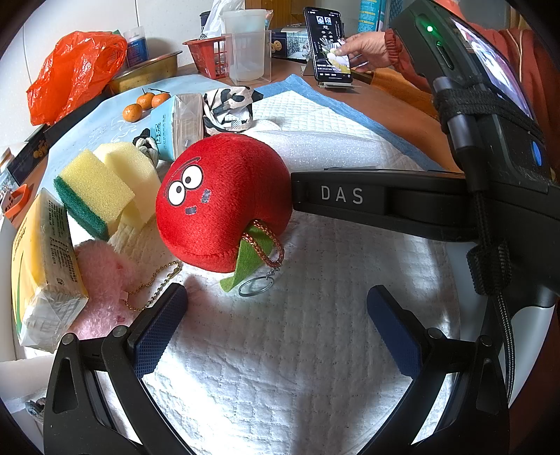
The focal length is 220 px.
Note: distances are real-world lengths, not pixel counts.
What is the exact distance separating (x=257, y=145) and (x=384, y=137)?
0.188m

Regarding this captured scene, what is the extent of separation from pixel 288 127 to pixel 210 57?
285mm

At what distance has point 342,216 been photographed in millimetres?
82

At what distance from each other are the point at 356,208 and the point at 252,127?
0.119 m

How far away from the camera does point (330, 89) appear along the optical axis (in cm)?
30.9

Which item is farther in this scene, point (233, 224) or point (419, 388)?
point (233, 224)

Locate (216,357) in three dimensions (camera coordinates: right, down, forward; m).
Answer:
(-0.031, 0.064, 0.091)

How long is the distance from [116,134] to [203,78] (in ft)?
0.777

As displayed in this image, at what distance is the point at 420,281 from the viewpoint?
0.115 m

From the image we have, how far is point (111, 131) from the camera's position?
24.8 centimetres

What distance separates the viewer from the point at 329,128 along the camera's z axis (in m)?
0.217

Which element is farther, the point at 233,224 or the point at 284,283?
the point at 284,283

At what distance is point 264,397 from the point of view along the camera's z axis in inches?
3.17

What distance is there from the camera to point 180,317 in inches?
3.83

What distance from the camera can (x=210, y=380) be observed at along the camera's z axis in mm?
84

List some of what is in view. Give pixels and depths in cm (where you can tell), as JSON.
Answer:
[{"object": "metal bowl", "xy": [147, 70], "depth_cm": 29.2}, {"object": "red plush apple", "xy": [224, 200], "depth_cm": 7.7}, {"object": "pink plush toy", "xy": [102, 280], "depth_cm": 8.0}, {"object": "tissue pack", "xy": [42, 273]}]

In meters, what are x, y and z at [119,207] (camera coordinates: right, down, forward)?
(-0.079, -0.011, 0.086)

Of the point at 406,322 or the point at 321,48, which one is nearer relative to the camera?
the point at 406,322
